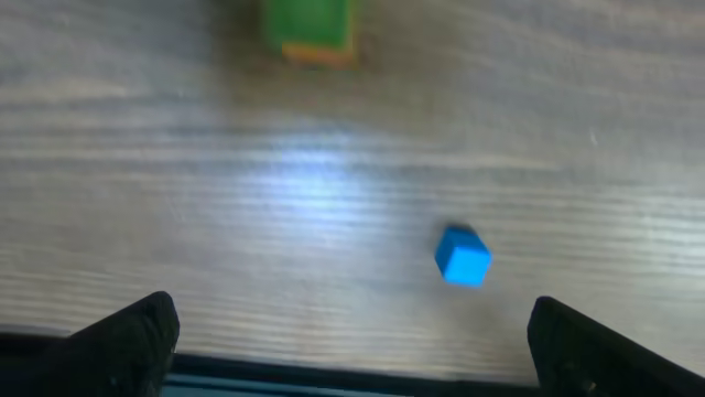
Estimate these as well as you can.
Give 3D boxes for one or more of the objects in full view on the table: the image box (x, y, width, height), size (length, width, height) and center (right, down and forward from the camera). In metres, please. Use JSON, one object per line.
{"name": "blue cube", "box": [435, 227, 56, 61], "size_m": [0.031, 0.030, 0.026], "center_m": [0.073, 0.037, 0.246]}

